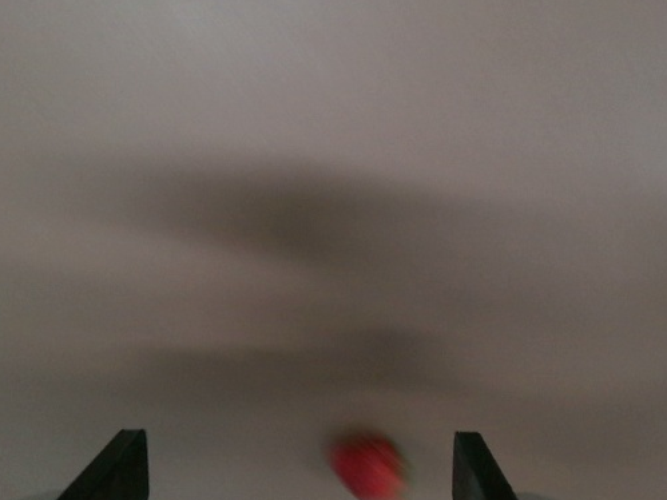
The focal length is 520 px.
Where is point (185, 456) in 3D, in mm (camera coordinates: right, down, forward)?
(-76, 106, 265)

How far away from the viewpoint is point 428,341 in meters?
0.264

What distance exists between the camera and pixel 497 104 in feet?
0.770

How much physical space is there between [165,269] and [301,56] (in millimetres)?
112

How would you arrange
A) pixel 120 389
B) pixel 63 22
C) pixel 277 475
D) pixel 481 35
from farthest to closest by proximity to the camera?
pixel 277 475
pixel 120 389
pixel 481 35
pixel 63 22

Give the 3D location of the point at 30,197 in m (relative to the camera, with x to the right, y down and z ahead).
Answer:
(-0.130, -0.023, 0.221)

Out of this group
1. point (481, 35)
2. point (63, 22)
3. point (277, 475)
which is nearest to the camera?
point (63, 22)

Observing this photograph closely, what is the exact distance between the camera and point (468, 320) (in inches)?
10.37

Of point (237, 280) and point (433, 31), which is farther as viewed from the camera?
point (237, 280)

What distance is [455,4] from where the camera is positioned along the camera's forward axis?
220 millimetres

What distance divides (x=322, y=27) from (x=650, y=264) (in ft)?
0.668

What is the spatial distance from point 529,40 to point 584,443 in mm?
221

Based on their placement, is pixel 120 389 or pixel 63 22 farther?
pixel 120 389

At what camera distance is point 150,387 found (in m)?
0.252

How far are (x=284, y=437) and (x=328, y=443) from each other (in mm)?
24

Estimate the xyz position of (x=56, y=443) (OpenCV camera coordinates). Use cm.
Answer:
(-13.7, 9.5, 25.4)

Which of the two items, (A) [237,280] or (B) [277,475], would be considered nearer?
(A) [237,280]

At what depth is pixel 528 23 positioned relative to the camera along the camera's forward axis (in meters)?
0.226

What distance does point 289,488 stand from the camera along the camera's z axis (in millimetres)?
278

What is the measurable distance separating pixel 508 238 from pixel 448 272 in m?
0.034

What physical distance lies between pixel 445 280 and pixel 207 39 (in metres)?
0.154

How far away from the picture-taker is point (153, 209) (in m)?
0.229

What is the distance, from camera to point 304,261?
0.801ft
